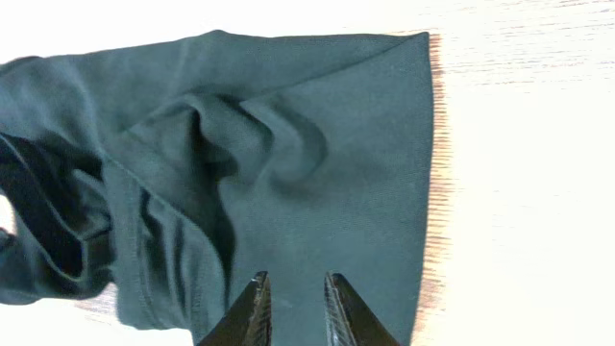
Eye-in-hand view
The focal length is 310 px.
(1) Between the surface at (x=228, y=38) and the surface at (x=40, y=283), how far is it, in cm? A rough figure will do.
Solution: 23 cm
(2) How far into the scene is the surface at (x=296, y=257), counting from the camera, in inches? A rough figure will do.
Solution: 7 in
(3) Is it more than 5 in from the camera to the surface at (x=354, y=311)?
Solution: No
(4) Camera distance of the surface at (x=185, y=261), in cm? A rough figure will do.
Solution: 20 cm
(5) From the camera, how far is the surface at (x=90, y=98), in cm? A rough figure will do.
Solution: 22 cm
